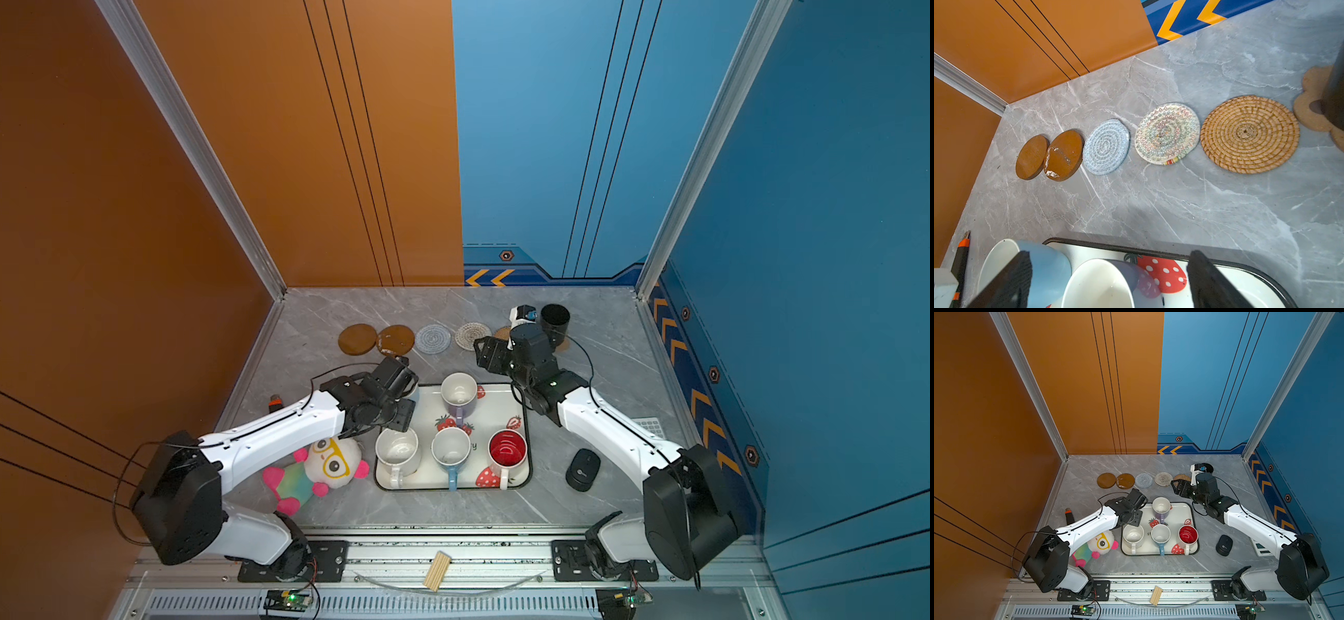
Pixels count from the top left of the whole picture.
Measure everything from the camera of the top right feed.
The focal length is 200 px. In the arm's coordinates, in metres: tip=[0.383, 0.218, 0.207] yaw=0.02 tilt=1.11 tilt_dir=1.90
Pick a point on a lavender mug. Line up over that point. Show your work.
Lavender mug: at (1096, 296)
Where the gripper would land: (1198, 270)
Error right in the picture ~ -0.115 m
Error up in the picture ~ -0.022 m
Picture right, in the arm's axes = (cos(yaw), sin(yaw)) = (cos(0.02), sin(0.02)) = (1.000, 0.020)
Picture up, in the arm's axes = (-sin(yaw), cos(yaw)) = (-0.020, 1.000)
Move = error right * picture right + error up * picture up = -0.115 * (1.000, 0.020) + (-0.022) * (-0.020, 1.000) = (-0.115, -0.024) m
New position = tip + move = (0.383, 0.218) + (-0.115, -0.024) = (0.268, 0.194) m
Length of the move = sqrt((-0.115)**2 + (-0.024)**2) = 0.117 m
Lined up before moving (within 0.02 m)? 0.117 >= 0.02, so no
